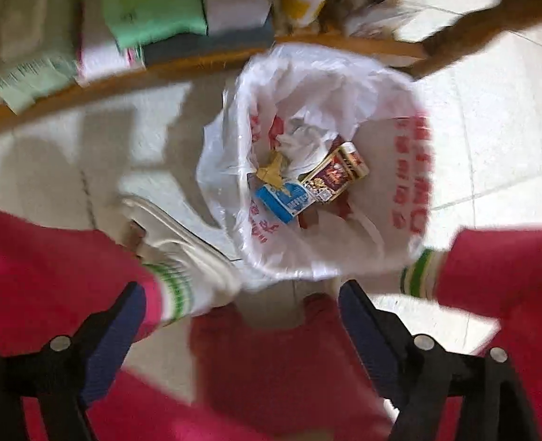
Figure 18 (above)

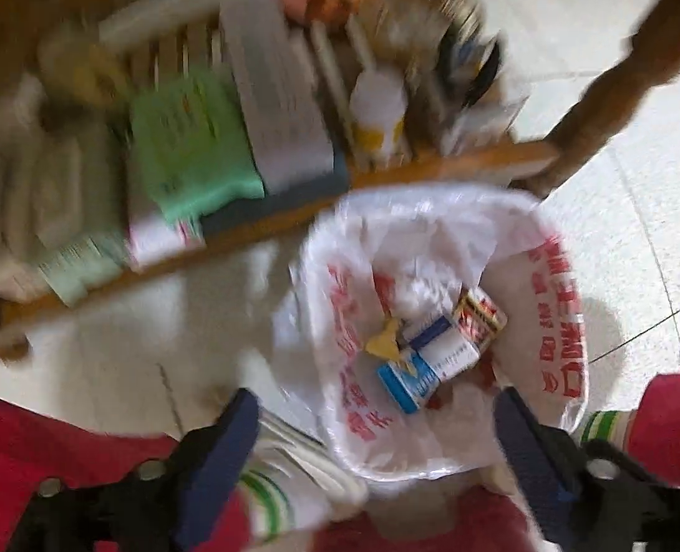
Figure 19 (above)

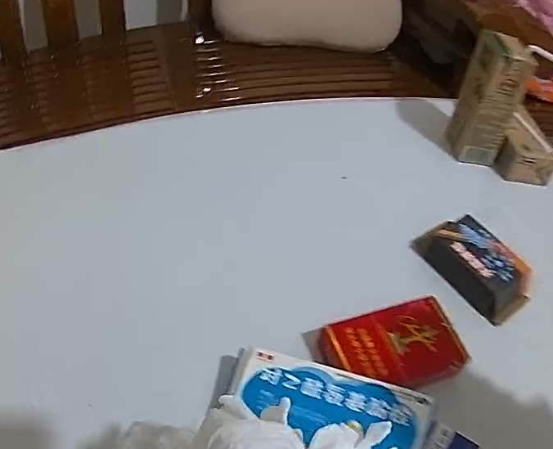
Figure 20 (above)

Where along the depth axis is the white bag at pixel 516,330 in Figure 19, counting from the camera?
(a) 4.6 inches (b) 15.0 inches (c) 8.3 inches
b
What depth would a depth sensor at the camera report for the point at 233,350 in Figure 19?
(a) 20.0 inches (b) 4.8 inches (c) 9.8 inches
a
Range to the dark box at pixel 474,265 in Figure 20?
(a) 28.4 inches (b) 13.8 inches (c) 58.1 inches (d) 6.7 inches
b
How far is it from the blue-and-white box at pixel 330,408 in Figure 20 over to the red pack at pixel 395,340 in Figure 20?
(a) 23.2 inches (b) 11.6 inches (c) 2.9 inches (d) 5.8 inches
c
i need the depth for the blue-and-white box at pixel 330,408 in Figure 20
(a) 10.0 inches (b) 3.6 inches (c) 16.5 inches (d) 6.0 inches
a
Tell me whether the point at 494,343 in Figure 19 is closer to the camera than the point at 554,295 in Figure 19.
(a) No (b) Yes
a
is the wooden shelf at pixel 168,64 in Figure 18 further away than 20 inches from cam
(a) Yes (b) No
b
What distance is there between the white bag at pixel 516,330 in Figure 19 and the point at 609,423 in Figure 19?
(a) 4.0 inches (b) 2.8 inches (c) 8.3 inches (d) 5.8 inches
d
